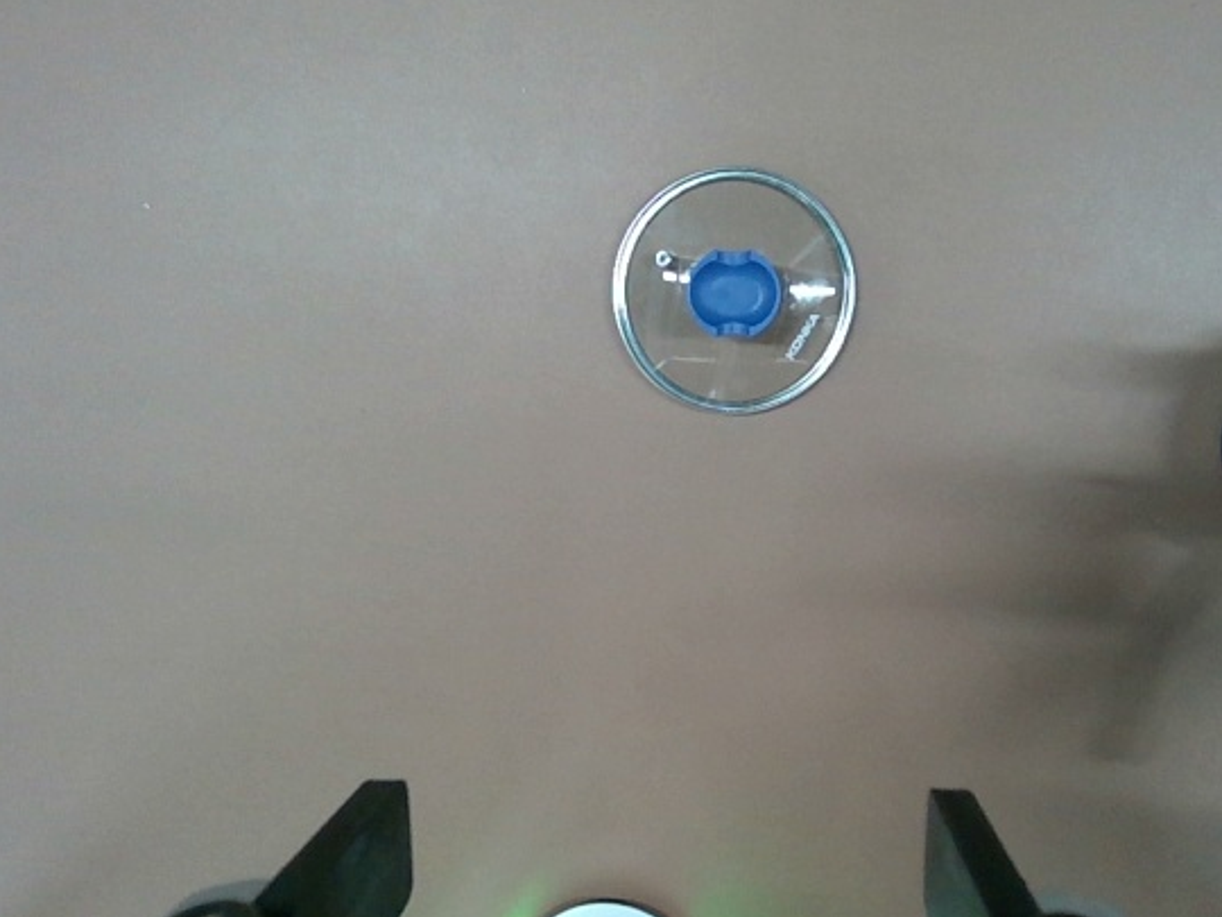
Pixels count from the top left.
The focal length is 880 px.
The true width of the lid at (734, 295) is 0.172 m.
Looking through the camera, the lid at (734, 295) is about 0.575 m away.
